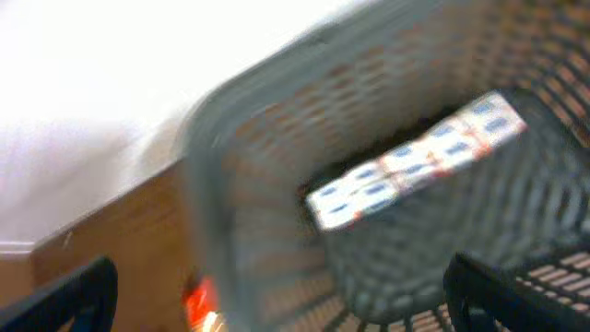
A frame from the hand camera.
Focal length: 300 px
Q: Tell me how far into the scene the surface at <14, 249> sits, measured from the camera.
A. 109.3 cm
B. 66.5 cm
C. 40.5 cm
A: B
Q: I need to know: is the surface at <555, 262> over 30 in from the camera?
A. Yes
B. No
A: B
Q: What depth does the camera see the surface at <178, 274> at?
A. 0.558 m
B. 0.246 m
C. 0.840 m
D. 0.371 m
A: A
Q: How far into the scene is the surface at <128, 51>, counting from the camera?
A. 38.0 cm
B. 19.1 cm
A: A
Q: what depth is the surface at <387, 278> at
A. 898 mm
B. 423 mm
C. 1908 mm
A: B
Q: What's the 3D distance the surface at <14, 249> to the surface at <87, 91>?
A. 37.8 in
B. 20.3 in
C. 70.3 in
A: B
